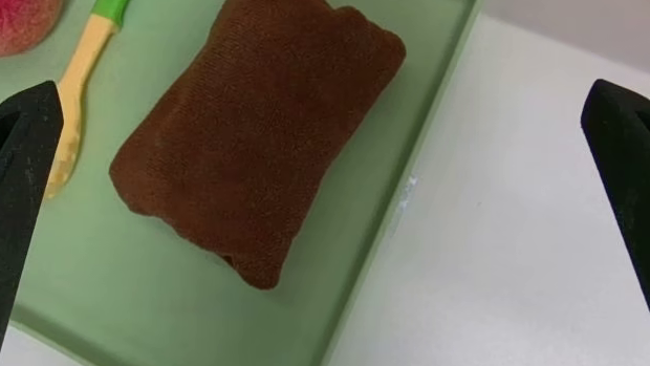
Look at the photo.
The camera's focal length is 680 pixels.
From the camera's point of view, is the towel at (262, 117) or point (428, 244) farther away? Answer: point (428, 244)
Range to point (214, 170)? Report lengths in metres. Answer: ~0.263 metres
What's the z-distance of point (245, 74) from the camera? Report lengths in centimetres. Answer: ~26.4 centimetres
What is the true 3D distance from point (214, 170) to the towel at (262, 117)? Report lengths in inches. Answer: ~1.1 inches
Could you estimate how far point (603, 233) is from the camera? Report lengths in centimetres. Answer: ~31.0 centimetres
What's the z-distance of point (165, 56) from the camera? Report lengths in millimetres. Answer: ~337 millimetres
